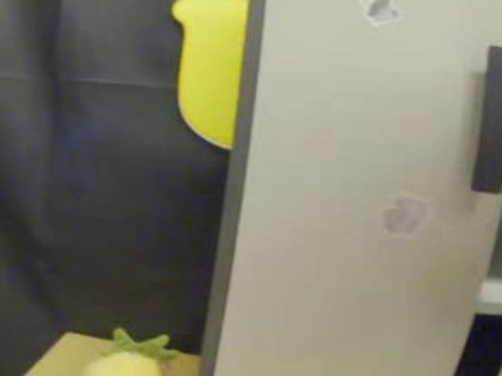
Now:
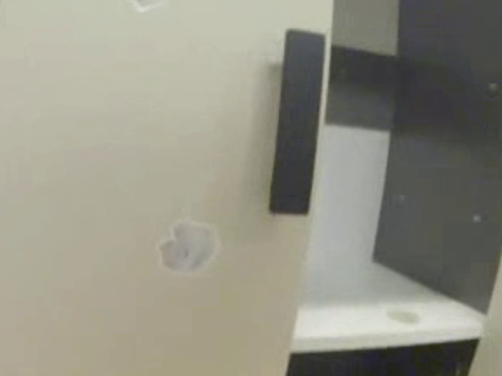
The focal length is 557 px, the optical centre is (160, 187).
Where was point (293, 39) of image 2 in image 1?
[494, 53]
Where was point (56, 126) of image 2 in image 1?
[310, 113]
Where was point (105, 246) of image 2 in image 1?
[341, 210]
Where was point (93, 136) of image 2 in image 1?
[338, 123]
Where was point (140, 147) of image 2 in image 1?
[374, 133]
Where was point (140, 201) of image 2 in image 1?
[371, 176]
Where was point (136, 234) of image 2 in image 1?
[366, 202]
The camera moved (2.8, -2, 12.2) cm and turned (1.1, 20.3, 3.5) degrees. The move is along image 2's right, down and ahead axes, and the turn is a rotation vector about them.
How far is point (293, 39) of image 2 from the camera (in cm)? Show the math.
Same point in image 1: (494, 53)
Lens distortion: too large to triangulate
Depth by eye: about 37.8 cm
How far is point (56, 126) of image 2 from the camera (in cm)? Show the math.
Same point in image 1: (310, 113)
Lens distortion: too large to triangulate
Depth by eye: about 40.0 cm
